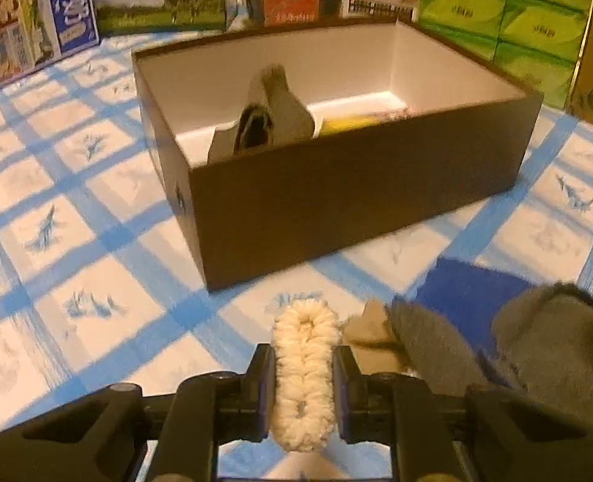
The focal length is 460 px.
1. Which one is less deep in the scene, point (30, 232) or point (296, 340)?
point (296, 340)
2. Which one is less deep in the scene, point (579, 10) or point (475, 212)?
point (475, 212)
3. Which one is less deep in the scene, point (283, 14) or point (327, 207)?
point (327, 207)
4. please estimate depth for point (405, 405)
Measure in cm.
8.9 cm
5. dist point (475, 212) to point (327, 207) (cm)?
17.4 cm
